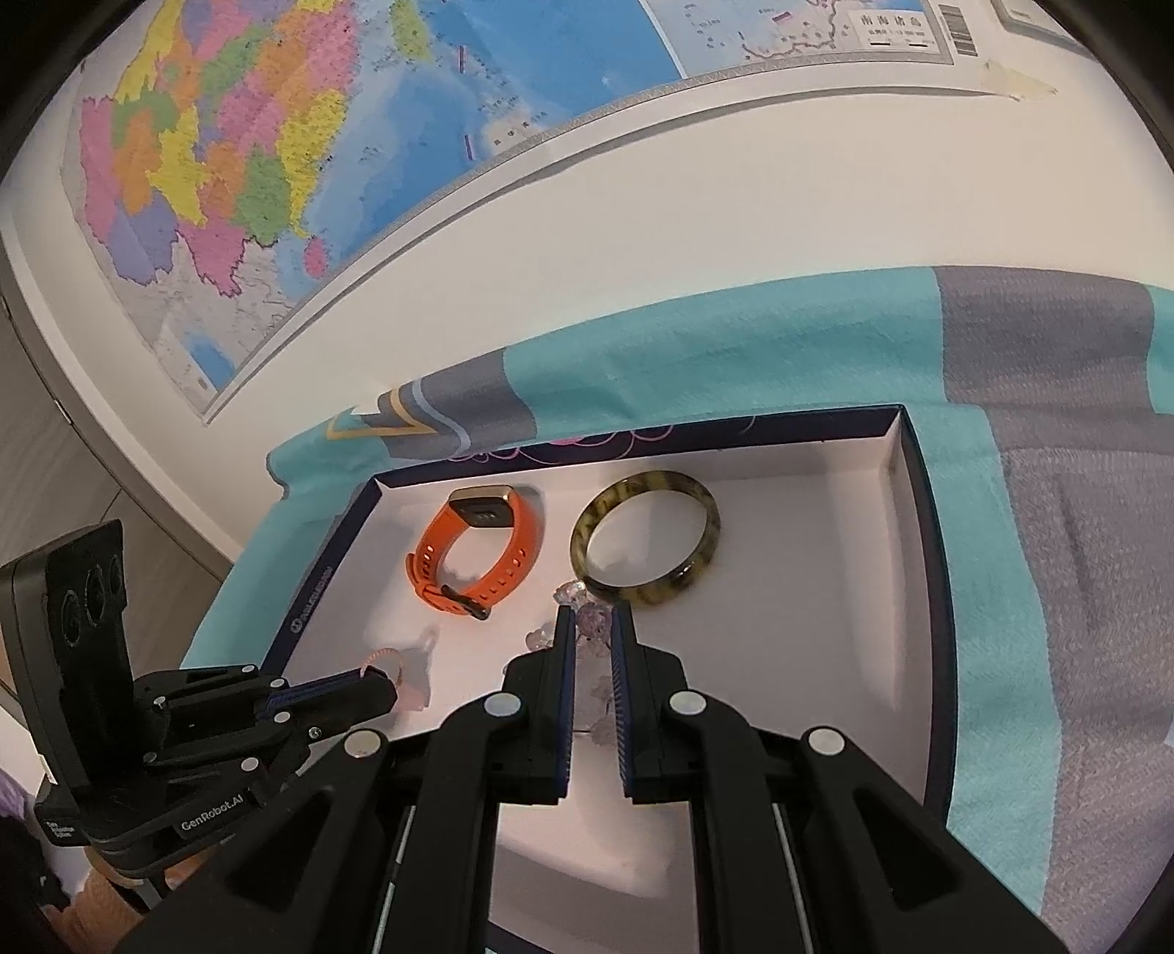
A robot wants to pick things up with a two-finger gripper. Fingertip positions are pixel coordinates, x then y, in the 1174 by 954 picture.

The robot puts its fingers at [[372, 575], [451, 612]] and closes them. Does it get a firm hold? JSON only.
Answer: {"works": false, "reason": "finger_hits_object"}

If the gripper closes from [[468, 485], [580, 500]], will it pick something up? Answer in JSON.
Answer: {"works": false, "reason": "slips"}

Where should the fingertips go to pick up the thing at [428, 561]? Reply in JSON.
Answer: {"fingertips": [[407, 586], [555, 528]]}

